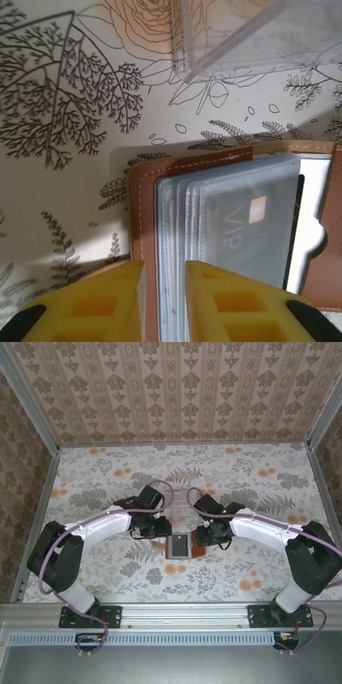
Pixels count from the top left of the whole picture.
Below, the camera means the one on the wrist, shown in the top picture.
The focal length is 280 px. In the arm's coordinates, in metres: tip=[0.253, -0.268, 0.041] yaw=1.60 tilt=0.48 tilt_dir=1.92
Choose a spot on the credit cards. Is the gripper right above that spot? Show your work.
Credit cards: pixel (251, 228)
Spot straight below the gripper: (149, 252)
Error right in the picture ≈ 0.043 m
Error up in the picture ≈ 0.003 m
Picture right, in the arm's axes = (cos(yaw), sin(yaw)) = (cos(1.60), sin(1.60)) = (-0.029, 1.000)
Picture up, in the arm's axes = (-sin(yaw), cos(yaw)) = (-1.000, -0.029)
Move = error right × picture right + error up × picture up = 0.043 × (-0.029, 1.000) + 0.003 × (-1.000, -0.029) = (-0.004, 0.043) m
New position = tip + move = (0.253, -0.268) + (-0.004, 0.043) = (0.249, -0.225) m
Distance to move = √((-0.004)² + 0.043²) = 0.043 m
Lined up (within 0.02 m)? 0.043 ≥ 0.02, so no
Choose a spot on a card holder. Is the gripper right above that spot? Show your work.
Card holder: pixel (141, 214)
Spot straight below the gripper: (149, 252)
Error right in the picture ≈ -0.002 m
Error up in the picture ≈ 0.015 m
Picture right, in the arm's axes = (cos(yaw), sin(yaw)) = (cos(1.60), sin(1.60)) = (-0.029, 1.000)
Picture up, in the arm's axes = (-sin(yaw), cos(yaw)) = (-1.000, -0.029)
Move = error right × picture right + error up × picture up = -0.002 × (-0.029, 1.000) + 0.015 × (-1.000, -0.029) = (-0.015, -0.002) m
New position = tip + move = (0.253, -0.268) + (-0.015, -0.002) = (0.238, -0.270) m
Distance to move = √((-0.015)² + (-0.002)²) = 0.015 m
Lined up (within 0.02 m)? 0.015 < 0.02, so yes
